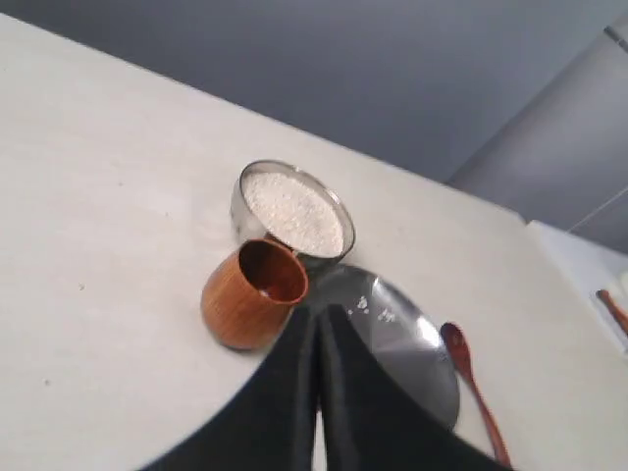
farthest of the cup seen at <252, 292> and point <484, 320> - point <484, 320>
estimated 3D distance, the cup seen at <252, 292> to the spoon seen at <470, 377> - 33 centimeters
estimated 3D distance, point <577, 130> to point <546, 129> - 8 centimeters
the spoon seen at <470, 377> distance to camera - 56 centimeters
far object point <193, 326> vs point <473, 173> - point <473, 173>
